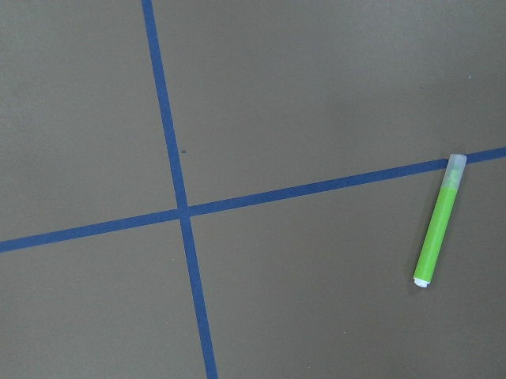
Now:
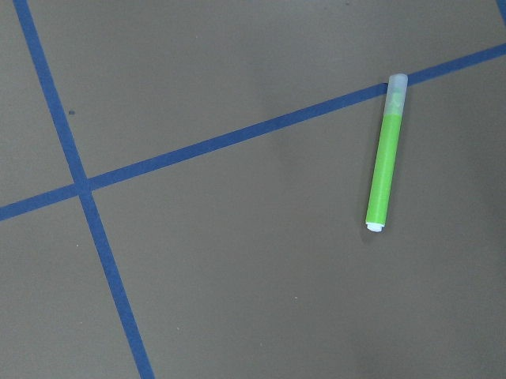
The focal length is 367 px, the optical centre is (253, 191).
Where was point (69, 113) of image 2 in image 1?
[181, 151]
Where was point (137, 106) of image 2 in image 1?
[236, 153]
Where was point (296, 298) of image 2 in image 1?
[344, 333]
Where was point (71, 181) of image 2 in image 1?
[175, 207]
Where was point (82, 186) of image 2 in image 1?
[183, 212]
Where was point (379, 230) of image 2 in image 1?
[425, 286]
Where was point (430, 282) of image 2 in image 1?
[463, 338]
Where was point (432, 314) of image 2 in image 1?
[461, 366]
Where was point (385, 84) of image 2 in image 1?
[446, 160]
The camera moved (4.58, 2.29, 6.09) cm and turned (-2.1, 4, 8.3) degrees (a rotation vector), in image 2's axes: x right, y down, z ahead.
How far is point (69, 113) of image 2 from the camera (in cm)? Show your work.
In image 1: (181, 151)
Lens distortion: small
Without the rotation = (181, 151) rotated by (2.1, -4, -8.3) degrees = (148, 150)
Disparity in x = 148 − 69 = 79 px
Pixels from centre = 148 − 253 = -105 px
Depth = (focal length × move right − pixels from centre × move ahead) / disparity = (367 × 4.58 − (-105) × 6.09) / 79 = (1680.86 − (-639.45)) / 79 = 2320.31 / 79 = 29.4 cm
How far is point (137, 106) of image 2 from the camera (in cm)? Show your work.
In image 1: (236, 153)
Lens distortion: small
Without the rotation = (236, 153) rotated by (2.1, -4, -8.3) degrees = (204, 144)
Disparity in x = 204 − 137 = 67 px
Pixels from centre = 204 − 253 = -49 px
Depth = (focal length × move right − pixels from centre × move ahead) / disparity = (367 × 4.58 − (-49) × 6.09) / 67 = (1680.86 − (-298.41)) / 67 = 1979.27 / 67 = 29.5 cm
